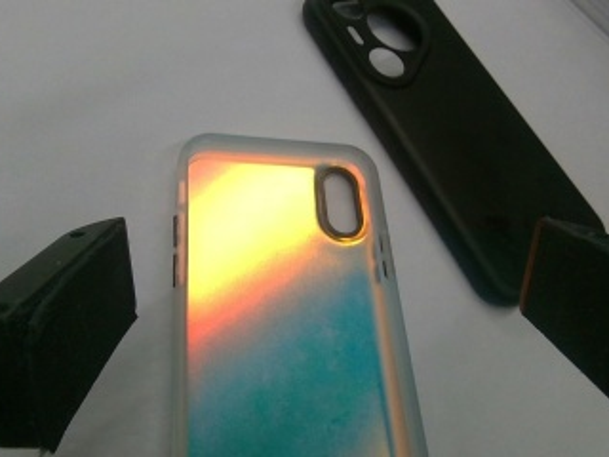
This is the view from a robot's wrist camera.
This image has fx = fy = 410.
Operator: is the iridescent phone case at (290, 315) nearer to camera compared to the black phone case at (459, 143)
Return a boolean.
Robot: True
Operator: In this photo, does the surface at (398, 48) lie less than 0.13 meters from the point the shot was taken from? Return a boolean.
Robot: False
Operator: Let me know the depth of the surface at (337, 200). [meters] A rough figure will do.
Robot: Approximately 0.16 meters.
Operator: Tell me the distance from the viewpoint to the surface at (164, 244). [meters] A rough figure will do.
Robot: Approximately 0.13 meters.
